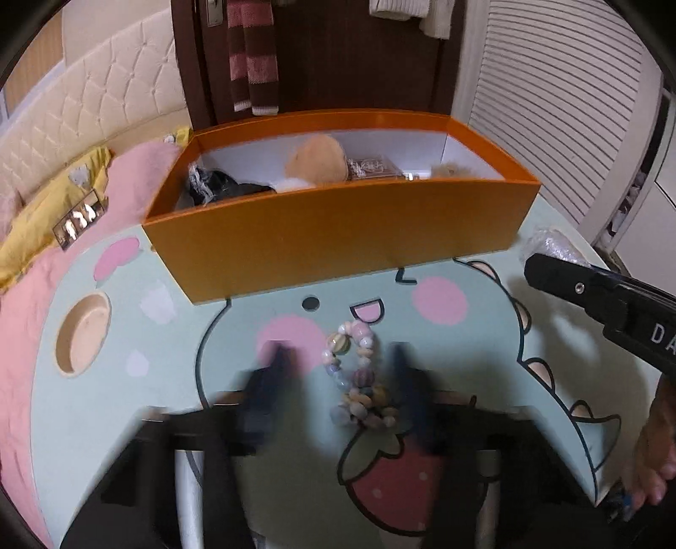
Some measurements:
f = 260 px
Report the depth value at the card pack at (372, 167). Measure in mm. Around 207 millimetres
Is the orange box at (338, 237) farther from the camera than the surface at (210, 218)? Yep
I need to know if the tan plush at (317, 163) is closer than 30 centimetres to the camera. Yep
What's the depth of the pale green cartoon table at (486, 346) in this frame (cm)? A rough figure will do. Around 13 centimetres
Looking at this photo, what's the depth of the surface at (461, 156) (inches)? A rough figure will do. Around 8 inches
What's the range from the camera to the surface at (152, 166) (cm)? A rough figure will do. Around 46 centimetres
